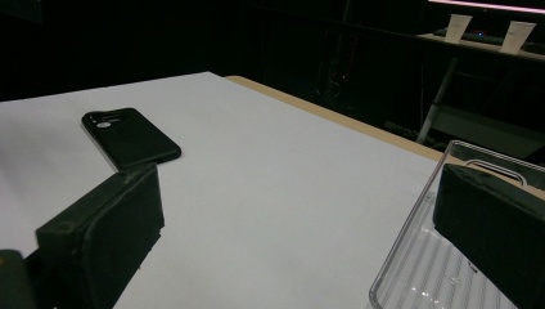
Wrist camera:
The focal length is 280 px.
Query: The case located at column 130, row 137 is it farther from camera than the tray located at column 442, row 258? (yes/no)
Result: Yes.
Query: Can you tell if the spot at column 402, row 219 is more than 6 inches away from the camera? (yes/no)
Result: Yes.
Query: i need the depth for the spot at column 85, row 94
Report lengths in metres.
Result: Roughly 0.493 metres.
